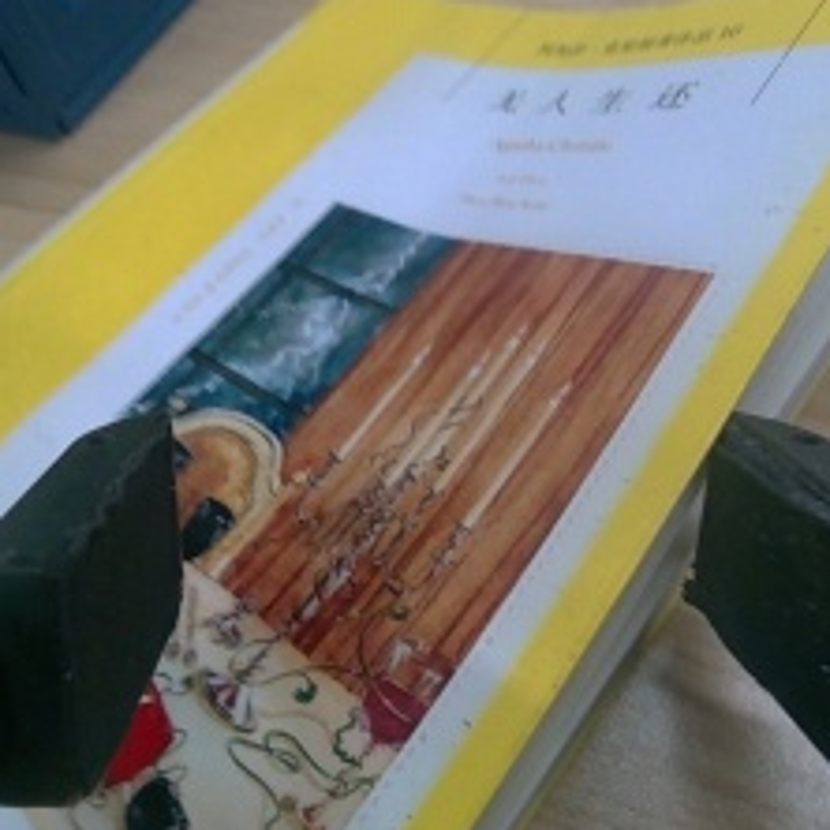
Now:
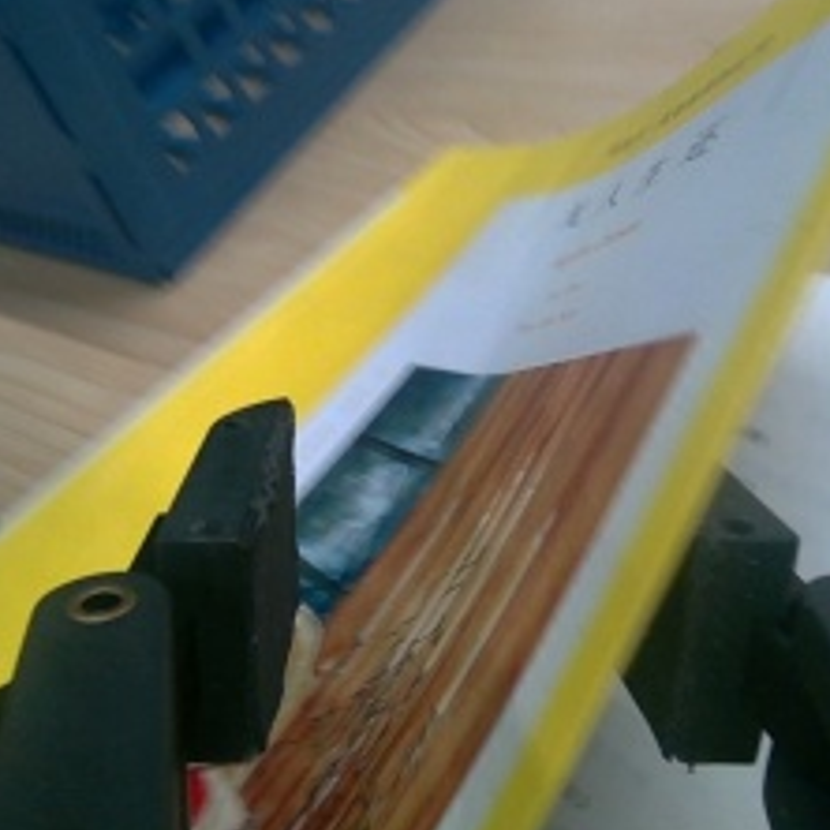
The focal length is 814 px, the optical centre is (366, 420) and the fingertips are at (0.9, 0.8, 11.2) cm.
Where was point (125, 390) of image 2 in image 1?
[18, 238]
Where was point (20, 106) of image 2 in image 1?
out of view
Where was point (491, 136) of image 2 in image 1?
out of view
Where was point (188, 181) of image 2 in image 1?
[76, 23]
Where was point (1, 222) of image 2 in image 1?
out of view
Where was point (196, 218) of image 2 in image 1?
[88, 67]
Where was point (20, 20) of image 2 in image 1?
out of view
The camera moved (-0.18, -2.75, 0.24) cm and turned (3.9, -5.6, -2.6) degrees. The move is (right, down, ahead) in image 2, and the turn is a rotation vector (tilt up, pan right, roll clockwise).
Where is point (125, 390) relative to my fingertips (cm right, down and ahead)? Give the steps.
Same point in image 1: (18, 238)
Lens distortion: small
Corrected for the turn = (18, 238) rotated by (-3.9, 5.6, 2.6) degrees = (119, 288)
Disparity in y = 288 - 390 = -102 px
Pixels from centre = 288 - 420 = -132 px
Depth = (focal length * move down - pixels from centre * move ahead) / disparity = (814 * (-2.75) - (-132) * 0.24) / (-102) = (-2238.5 - (-31.68)) / (-102) = -2206.82 / (-102) = 21.6 cm
Right of the camera = (x - centre x) * depth / focal length = (125 - 366) * 21.6 / 814 = -6.4 cm
Down from the camera = (y - centre y) * depth / focal length = (390 - 420) * 21.6 / 814 = -0.8 cm
Offset = (right, down, depth) - fingertips = (-6.4, -0.8, 21.6) - (0.9, 0.8, 11.2) = (-7.3, -1.6, 10.4) cm
If I closed now, would that point be between the fingertips? no
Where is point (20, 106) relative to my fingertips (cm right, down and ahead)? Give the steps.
Same point in image 1: out of view, so can't triangulate
Estimated depth ~ 20.0 cm
Right of the camera = (x - centre x) * depth / focal length = (20 - 366) * 20.0 / 814 = -8.5 cm
Down from the camera = (y - centre y) * depth / focal length = (106 - 420) * 20.0 / 814 = -7.7 cm
Offset = (right, down, depth) - fingertips = (-8.5, -7.7, 20.0) - (0.9, 0.8, 11.2) = (-9.4, -8.5, 8.8) cm
If I closed now, would that point be between the fingertips? no
